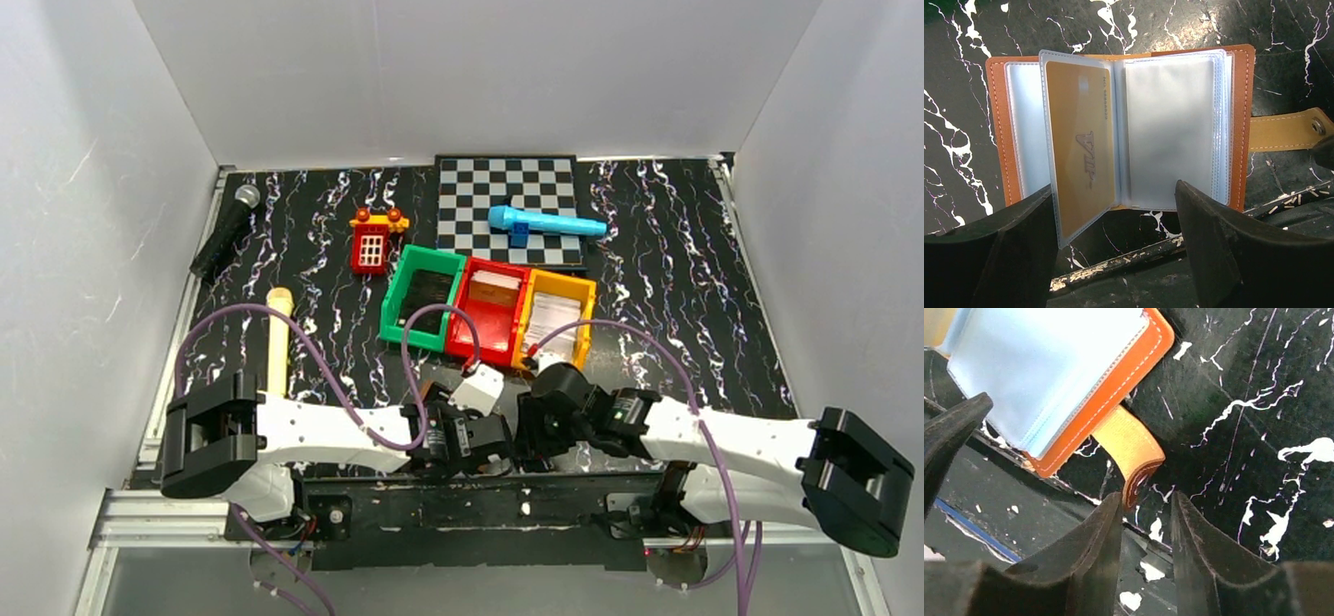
**Question:** Am I right that pixel (x=1125, y=569) is closer to the camera than the tan snap strap seen at (x=1125, y=450), or not? Return JSON.
**Answer:** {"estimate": false}

**Question:** Looking at this photo, would you say pixel (x=1295, y=388) is nearer to the camera than pixel (x=1149, y=601)? Return JSON.
**Answer:** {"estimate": true}

**Question:** What depth would a depth sensor at the camera report for pixel (x=1090, y=531) (inches)? Return JSON.
**Answer:** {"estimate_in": 4.0}

**Question:** Please estimate how far pixel (x=1223, y=575) lies from the tan snap strap seen at (x=1125, y=450). Answer in inches. Return JSON.
**Answer:** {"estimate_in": 3.8}

**Question:** Based on this photo, what's the distance between pixel (x=1149, y=601) and pixel (x=1268, y=603) (inches)? Return JSON.
**Answer:** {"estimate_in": 7.2}

**Question:** Work out whether pixel (x=1038, y=410) or pixel (x=1268, y=603) is the more distant one. Return JSON.
**Answer:** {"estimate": "pixel (x=1038, y=410)"}

